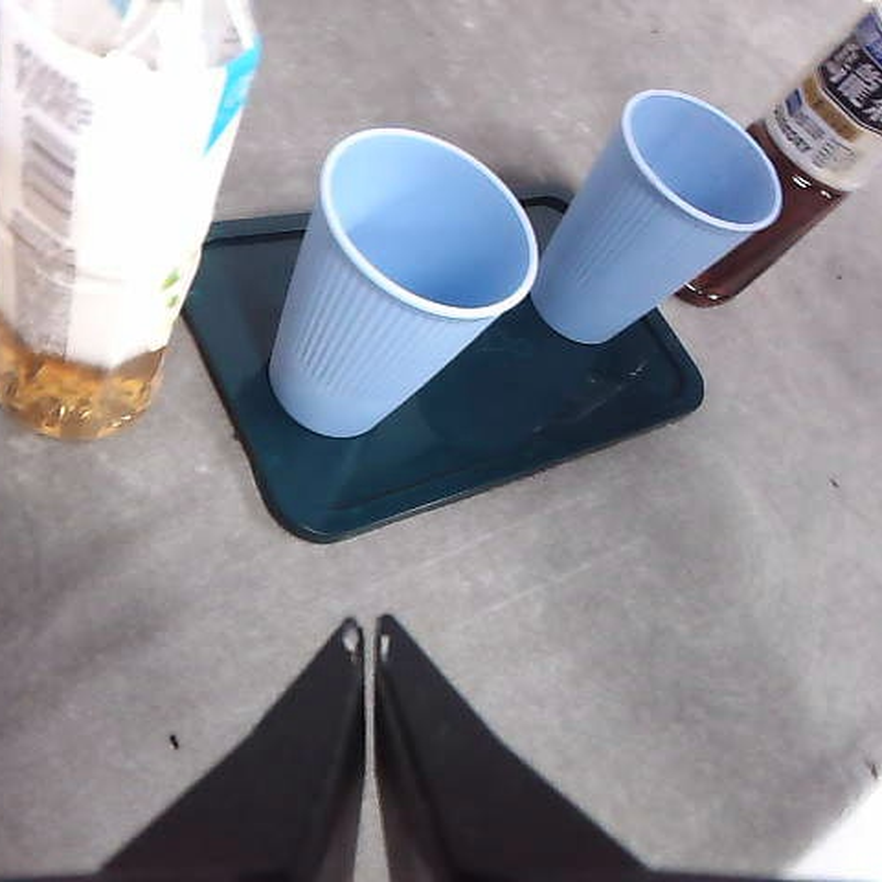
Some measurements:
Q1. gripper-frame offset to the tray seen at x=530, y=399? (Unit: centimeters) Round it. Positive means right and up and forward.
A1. 8, -6, 30

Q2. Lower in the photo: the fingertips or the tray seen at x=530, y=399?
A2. the fingertips

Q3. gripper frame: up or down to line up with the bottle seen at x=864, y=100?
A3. up

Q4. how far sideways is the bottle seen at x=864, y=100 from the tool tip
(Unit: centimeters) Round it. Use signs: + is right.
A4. 23

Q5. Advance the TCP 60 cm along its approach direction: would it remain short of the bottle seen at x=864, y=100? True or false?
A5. false

